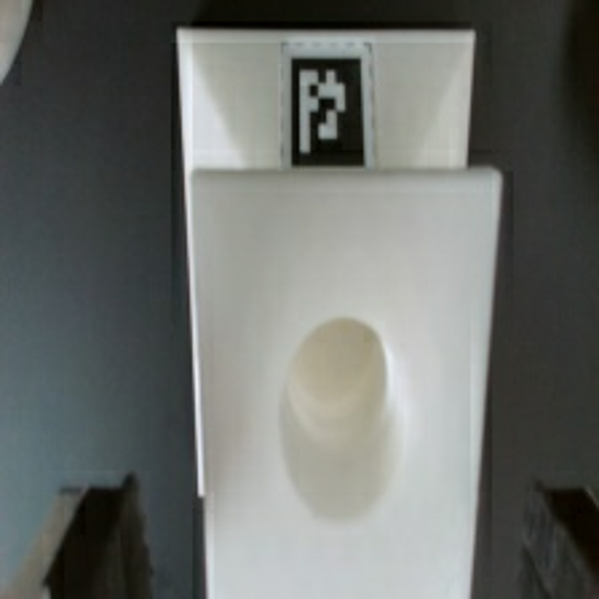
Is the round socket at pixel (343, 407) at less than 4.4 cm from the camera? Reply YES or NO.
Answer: NO
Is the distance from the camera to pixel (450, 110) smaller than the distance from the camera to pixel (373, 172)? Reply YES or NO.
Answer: NO
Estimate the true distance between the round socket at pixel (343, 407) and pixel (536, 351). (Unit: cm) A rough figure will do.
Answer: 9 cm
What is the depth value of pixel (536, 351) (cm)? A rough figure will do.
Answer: 15 cm
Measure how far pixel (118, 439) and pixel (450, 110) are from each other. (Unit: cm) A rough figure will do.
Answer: 13 cm
